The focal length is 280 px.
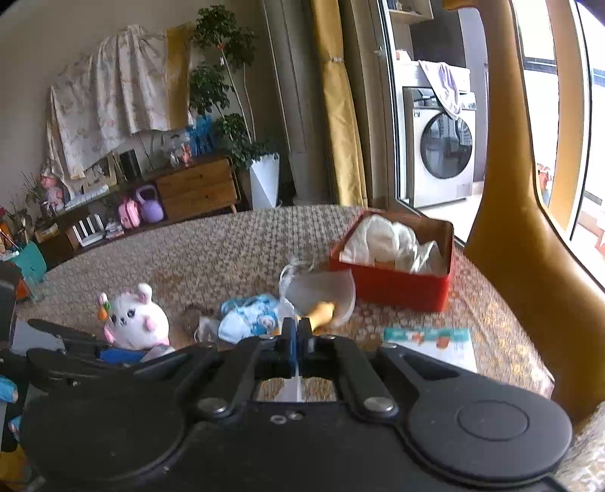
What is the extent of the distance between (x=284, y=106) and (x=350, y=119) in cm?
44.5

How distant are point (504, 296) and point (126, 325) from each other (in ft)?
2.64

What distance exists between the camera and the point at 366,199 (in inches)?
67.74

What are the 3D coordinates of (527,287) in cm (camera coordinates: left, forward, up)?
(-54.3, 48.9, -7.0)

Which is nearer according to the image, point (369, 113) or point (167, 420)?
point (167, 420)

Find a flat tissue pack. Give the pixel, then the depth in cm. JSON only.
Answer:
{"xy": [435, 341], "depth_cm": 29.8}

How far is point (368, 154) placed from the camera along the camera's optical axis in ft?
5.11

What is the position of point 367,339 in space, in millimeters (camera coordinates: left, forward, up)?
(-94, 351, -108)

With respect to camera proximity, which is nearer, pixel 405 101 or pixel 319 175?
pixel 405 101

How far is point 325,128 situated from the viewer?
1559mm

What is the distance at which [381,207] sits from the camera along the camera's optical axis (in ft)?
5.69

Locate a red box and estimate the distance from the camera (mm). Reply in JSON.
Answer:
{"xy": [397, 288], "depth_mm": 370}

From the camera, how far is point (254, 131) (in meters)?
1.77

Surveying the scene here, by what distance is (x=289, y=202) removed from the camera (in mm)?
2065

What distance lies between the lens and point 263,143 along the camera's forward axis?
1.77 m

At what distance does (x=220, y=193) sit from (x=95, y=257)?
3.740 ft

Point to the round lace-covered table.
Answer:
[212, 257]

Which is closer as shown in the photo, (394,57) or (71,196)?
(394,57)

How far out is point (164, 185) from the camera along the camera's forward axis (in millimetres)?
1634

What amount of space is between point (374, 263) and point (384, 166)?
1345 millimetres
